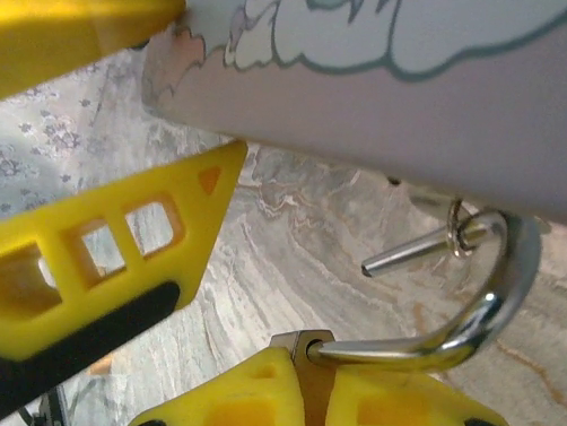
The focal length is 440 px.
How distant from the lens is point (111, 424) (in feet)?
1.06

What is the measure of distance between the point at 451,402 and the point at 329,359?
0.89 inches

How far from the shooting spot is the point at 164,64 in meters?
0.10

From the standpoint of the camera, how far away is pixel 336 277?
0.498 feet

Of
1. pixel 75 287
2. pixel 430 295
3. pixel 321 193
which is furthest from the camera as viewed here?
pixel 321 193

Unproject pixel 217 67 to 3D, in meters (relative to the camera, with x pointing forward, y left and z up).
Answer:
(0.077, 0.011, 0.025)

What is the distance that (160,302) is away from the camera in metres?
0.08

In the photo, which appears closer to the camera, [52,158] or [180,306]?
[180,306]

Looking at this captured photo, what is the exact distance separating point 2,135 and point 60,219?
666 mm

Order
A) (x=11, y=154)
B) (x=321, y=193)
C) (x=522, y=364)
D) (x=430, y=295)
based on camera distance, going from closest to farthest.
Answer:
(x=522, y=364) < (x=430, y=295) < (x=321, y=193) < (x=11, y=154)

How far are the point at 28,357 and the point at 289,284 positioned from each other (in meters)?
0.11

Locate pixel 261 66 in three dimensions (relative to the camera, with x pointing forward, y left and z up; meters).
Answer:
(0.065, 0.003, 0.022)

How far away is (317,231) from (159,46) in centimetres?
8.5

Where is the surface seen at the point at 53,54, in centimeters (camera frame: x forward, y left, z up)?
(9.5, 4.9, 3.4)

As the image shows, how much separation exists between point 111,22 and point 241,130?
0.04 metres

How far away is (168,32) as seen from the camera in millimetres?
104

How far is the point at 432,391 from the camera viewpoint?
69mm

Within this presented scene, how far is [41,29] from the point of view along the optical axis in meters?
0.08

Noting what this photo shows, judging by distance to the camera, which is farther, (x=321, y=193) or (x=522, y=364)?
(x=321, y=193)

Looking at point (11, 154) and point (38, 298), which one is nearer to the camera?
point (38, 298)

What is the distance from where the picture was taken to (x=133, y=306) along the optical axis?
78mm

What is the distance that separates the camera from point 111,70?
599mm

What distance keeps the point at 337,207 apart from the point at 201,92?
0.284 ft
